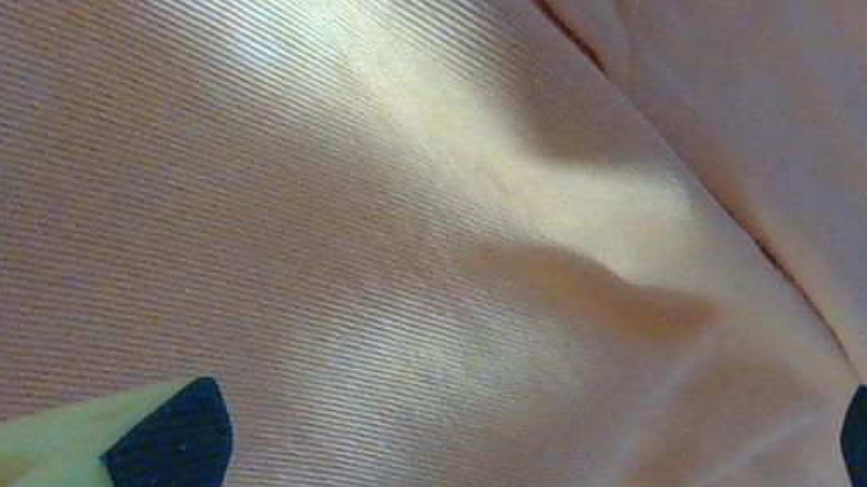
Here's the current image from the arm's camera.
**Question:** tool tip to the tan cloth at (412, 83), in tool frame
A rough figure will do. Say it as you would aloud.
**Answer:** Left by three centimetres; up by two centimetres; forward by seven centimetres

